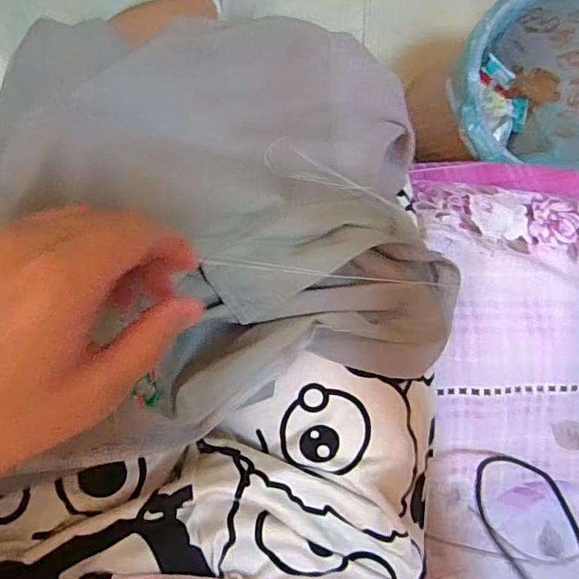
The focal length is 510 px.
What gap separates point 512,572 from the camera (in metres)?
0.547

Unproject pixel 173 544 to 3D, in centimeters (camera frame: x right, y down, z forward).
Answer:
(-7.9, 17.0, 34.7)

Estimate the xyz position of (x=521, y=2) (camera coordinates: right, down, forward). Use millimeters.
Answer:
(297, -371, 653)

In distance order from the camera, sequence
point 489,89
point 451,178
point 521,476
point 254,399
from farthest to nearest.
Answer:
point 489,89 > point 451,178 > point 521,476 > point 254,399

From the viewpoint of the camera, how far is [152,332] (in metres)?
0.207

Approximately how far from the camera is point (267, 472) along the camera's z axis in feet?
1.129

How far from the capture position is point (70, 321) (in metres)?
0.171

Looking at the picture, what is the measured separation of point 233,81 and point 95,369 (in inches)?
8.97

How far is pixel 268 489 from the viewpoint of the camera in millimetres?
341

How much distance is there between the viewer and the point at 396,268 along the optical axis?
35.8 centimetres

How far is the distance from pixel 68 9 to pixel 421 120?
0.646m

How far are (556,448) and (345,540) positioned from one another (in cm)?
28.5

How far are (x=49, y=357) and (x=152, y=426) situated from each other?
17.5 cm

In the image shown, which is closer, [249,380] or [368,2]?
[249,380]

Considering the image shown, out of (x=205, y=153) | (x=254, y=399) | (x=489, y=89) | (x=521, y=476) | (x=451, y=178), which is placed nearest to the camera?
(x=205, y=153)

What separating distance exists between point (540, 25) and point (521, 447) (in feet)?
2.016

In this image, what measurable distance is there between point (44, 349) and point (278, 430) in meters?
0.235

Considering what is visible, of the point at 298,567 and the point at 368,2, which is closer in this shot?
the point at 298,567

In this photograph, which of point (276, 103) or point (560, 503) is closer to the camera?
point (276, 103)

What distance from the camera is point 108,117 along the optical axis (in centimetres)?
29.3

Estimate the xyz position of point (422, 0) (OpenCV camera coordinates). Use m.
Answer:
(0.243, -0.534, 0.920)

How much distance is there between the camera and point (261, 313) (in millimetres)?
341

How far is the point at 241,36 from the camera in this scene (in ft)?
1.105
